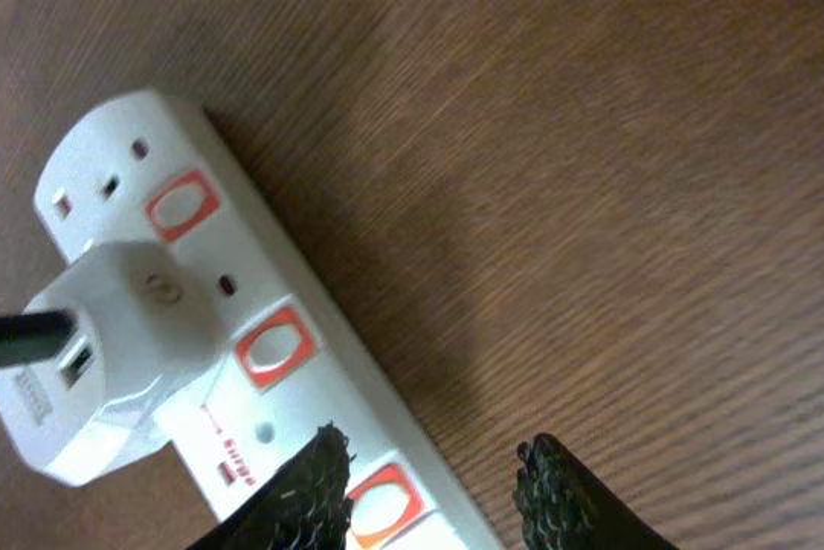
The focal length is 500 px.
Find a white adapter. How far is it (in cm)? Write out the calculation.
Position in the image: (77, 399)
Edges: (16, 445), (192, 287)
Size in pixels = √((192 − 16)² + (445 − 287)²) = 237 px
Real size ≈ 6.5 cm
Depth = focal length × real size ÷ size in pixels = 500 × 6.5 ÷ 237 = 13.7 cm
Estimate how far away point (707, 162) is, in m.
0.125
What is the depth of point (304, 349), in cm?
14.4
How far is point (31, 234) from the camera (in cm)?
22.2
